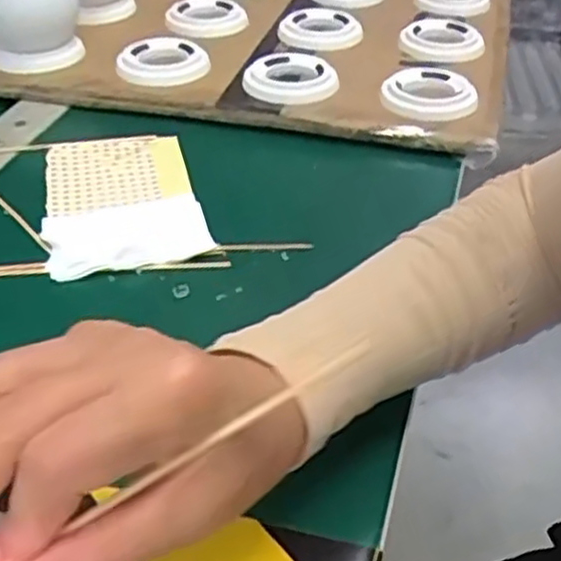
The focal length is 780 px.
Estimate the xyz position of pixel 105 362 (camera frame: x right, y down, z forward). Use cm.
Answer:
(-4.8, 2.3, 21.8)

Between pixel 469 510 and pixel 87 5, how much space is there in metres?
1.139

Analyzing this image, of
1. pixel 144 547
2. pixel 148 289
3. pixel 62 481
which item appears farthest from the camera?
pixel 148 289

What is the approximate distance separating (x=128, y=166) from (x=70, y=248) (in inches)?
4.40

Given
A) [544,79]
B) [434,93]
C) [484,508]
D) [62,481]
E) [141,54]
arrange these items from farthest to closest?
[544,79] → [484,508] → [141,54] → [434,93] → [62,481]

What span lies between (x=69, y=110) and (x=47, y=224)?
0.181m

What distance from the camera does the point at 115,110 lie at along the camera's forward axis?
2.042 ft

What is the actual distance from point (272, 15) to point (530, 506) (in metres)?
1.132

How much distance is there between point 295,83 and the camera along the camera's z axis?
0.605 metres

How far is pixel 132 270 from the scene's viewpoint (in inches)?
17.57

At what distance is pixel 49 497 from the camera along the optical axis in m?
0.196

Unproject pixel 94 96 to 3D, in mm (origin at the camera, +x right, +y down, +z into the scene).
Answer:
(-144, -142, 622)

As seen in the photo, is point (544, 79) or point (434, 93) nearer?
point (434, 93)

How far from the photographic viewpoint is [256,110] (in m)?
0.585

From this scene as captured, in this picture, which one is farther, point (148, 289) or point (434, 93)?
point (434, 93)

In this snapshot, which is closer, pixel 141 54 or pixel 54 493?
pixel 54 493

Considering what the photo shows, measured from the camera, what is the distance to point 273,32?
0.700 metres

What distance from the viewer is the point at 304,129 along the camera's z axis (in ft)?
1.901

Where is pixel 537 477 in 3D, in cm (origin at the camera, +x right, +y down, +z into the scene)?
(50.8, 39.0, 150.2)

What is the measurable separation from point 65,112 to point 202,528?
0.464m

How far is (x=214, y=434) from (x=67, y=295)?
0.240 meters

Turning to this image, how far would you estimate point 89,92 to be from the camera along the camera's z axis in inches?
24.60

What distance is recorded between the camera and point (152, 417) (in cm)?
20.5
